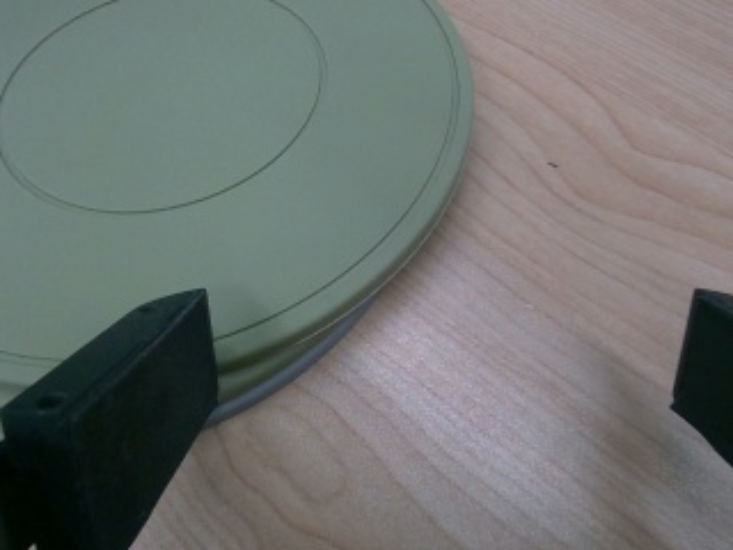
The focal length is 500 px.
If I'm looking through this camera, how far away is the green plates at [168, 147]? Answer in a sentence.

From the look of it, the green plates at [168, 147] are 11.1 cm from the camera.

distance from camera to the spot at [498, 393]? Answer in a sentence.

The camera's distance to the spot at [498, 393] comes out to 10.8 cm.

How far is the spot at [523, 154] from where the picture was taken? Answer in a sentence.

In camera coordinates, the spot at [523, 154] has a depth of 13.6 cm.

Is the spot at [115, 143] or is the spot at [665, 42] the farther one from the camera? Answer in a sentence.

Checking the spot at [115, 143] against the spot at [665, 42], the farther from the camera turns out to be the spot at [665, 42].

